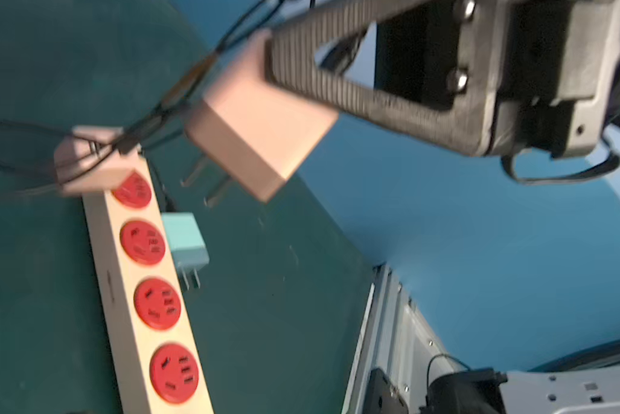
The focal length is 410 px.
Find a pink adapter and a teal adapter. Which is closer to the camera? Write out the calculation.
Pink adapter: at (257, 130), depth ≈ 12.5 cm
Teal adapter: at (186, 246), depth ≈ 32.6 cm
Comparison: 12.5 < 32.6
Closer: pink adapter
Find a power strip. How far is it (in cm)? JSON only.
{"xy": [155, 310], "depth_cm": 27.1}
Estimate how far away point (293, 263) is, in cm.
46.9
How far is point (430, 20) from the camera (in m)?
0.138
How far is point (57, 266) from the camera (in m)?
0.267
